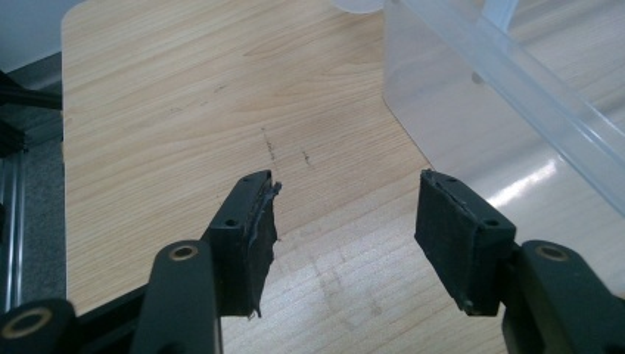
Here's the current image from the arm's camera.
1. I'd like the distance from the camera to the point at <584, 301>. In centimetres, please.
5.4
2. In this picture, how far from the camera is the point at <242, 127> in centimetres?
23.3
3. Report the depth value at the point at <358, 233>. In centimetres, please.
18.4
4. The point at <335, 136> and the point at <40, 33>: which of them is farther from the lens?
point at <40, 33>
